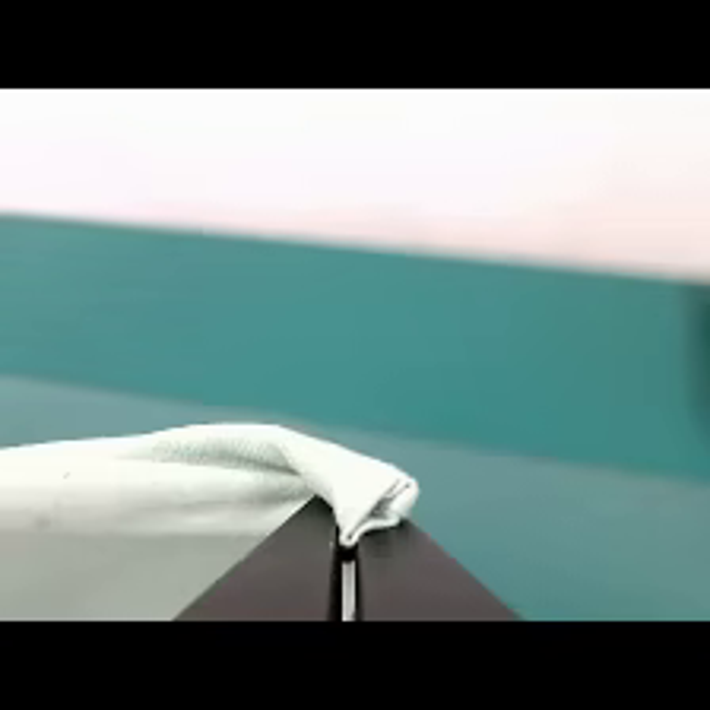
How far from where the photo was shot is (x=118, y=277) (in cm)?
80.7

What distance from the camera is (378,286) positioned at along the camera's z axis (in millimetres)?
766

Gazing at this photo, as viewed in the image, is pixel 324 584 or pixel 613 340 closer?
pixel 324 584

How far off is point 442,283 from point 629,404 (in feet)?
0.72

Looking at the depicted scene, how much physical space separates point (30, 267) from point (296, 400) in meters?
0.34

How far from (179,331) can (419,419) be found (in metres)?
0.27

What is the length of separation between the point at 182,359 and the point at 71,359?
0.399 feet

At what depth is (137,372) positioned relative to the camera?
0.77 m

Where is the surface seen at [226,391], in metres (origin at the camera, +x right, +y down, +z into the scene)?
(-0.085, -0.003, 0.760)

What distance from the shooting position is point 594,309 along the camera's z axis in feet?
2.39

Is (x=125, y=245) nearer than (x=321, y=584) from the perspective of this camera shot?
No

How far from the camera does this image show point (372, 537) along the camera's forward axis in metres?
0.14

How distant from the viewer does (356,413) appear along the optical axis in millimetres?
745

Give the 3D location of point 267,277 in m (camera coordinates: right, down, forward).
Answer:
(-0.044, -0.126, 0.783)

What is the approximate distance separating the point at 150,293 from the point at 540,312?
41.4 centimetres

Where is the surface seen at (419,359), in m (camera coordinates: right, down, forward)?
(0.114, -0.035, 0.738)

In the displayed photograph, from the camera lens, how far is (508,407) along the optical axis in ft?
2.39

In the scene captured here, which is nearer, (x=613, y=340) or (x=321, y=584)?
(x=321, y=584)

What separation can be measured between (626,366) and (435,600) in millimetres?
678

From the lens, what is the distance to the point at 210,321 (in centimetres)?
77.9

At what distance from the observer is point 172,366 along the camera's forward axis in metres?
0.77
